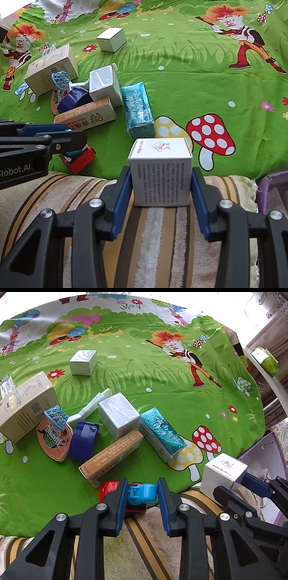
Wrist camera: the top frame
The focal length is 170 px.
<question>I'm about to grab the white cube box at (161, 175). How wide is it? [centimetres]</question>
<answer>3.9 centimetres</answer>
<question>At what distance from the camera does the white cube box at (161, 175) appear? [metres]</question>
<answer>0.108 metres</answer>
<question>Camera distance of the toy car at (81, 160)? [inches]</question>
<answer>6.8 inches</answer>
